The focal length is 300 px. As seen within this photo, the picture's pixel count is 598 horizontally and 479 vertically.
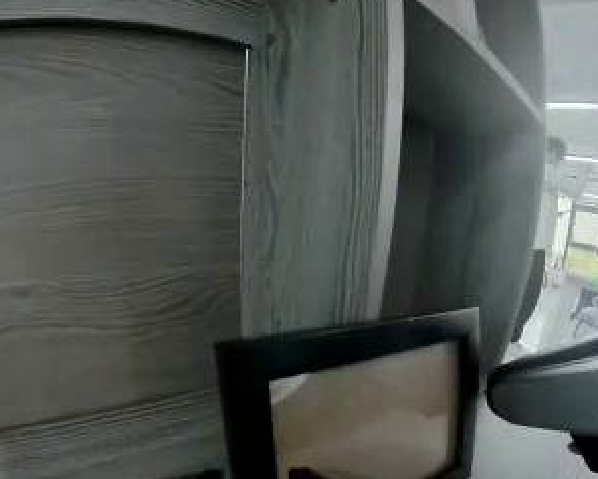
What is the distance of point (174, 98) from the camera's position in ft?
0.668

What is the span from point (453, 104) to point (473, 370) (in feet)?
0.763

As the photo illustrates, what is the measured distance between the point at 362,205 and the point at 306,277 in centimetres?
5.6

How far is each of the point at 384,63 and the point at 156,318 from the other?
0.696ft

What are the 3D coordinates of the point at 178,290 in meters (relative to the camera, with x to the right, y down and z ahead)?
(-0.091, 0.036, 0.217)

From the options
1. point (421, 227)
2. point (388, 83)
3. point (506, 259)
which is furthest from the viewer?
point (421, 227)

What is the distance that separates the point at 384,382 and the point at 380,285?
46mm

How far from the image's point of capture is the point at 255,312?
224 millimetres

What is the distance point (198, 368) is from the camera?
0.230m

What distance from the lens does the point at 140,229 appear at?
19.9 cm

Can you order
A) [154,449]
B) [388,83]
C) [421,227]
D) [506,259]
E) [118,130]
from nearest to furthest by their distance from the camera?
[388,83] → [154,449] → [118,130] → [506,259] → [421,227]

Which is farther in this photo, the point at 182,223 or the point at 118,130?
the point at 182,223

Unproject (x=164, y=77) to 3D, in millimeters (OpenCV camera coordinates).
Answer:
(-88, -116, 197)

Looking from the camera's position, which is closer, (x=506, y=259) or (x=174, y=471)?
(x=174, y=471)

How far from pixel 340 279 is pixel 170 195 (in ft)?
0.444

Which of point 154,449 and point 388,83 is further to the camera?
point 154,449

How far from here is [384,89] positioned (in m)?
0.135

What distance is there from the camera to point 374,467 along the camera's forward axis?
110 millimetres

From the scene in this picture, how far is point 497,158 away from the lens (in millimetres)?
321

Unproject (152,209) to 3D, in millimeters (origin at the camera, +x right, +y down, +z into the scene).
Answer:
(-101, -25, 202)

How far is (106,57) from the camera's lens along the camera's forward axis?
17.3 centimetres

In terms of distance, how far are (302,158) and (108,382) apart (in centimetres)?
21.1

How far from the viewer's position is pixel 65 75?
160 mm
